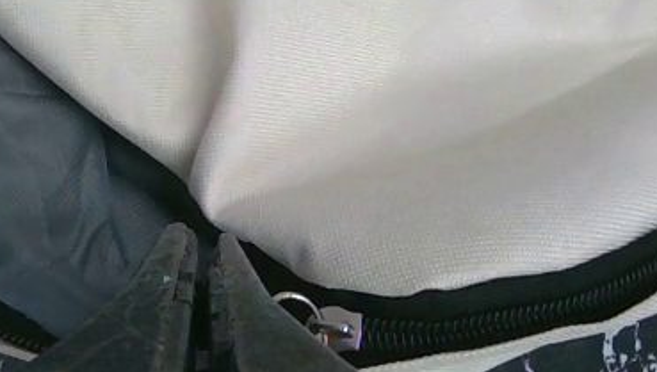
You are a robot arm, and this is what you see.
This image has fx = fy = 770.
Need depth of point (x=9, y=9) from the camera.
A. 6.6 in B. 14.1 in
A
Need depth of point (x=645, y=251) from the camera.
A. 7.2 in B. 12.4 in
A
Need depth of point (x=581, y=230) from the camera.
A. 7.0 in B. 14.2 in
A
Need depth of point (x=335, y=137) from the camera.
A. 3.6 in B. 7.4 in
B
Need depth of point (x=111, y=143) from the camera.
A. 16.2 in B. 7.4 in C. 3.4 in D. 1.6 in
B
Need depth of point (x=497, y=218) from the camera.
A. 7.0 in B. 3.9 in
A
